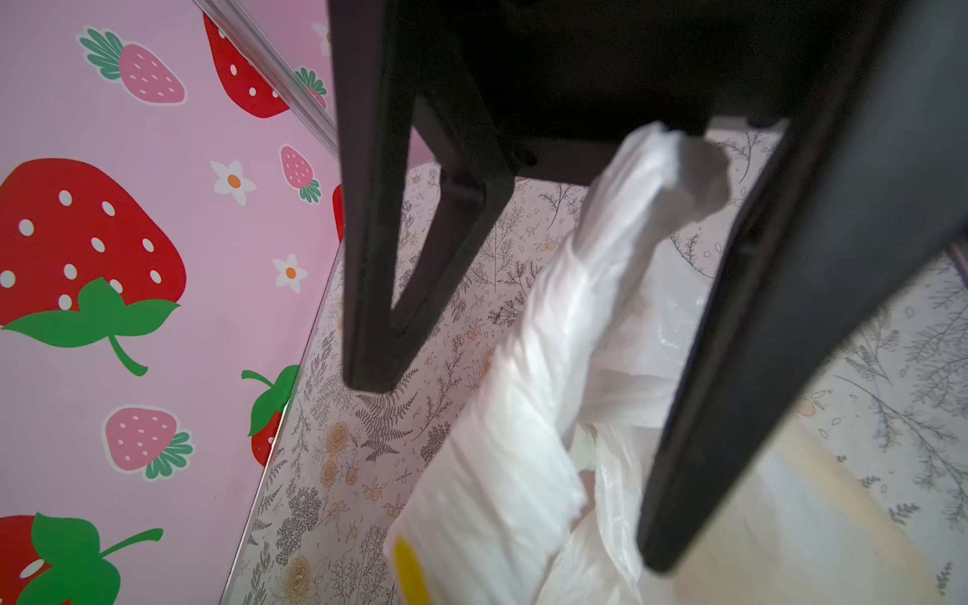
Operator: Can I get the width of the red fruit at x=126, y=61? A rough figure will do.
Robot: 0.05m
